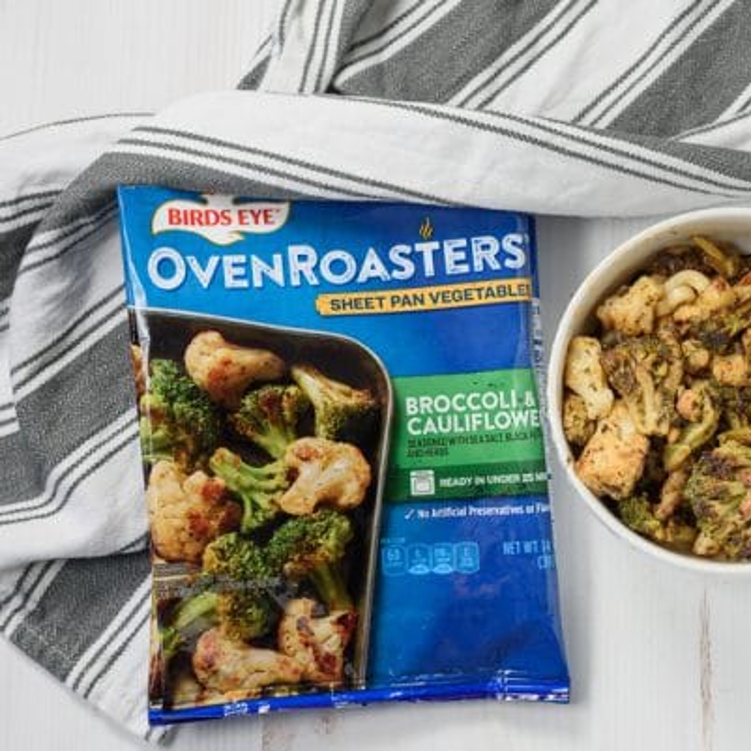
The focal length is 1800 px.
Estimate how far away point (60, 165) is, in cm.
90.0
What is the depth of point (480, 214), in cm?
89.1
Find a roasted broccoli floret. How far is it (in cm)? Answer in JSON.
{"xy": [742, 499], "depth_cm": 77.3}
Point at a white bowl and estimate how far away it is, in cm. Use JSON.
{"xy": [746, 238], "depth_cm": 83.0}
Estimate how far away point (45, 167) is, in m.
0.899
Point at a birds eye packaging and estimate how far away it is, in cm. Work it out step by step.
Pixel: (339, 454)
Edges: (287, 203), (388, 697)
Apparent size = √((388 − 287)² + (697 − 203)²) = 504 px
Real size ≈ 25.1 cm
Distance = focal length × real size / apparent size = 1800 × 25.1 / 504 = 89.6 cm
